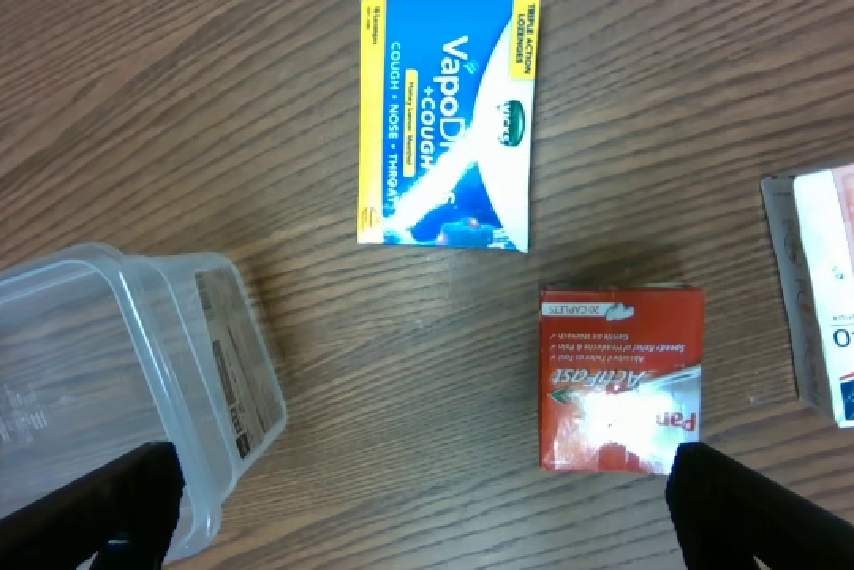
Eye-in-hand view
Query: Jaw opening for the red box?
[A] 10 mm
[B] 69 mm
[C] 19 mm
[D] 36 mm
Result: [B]
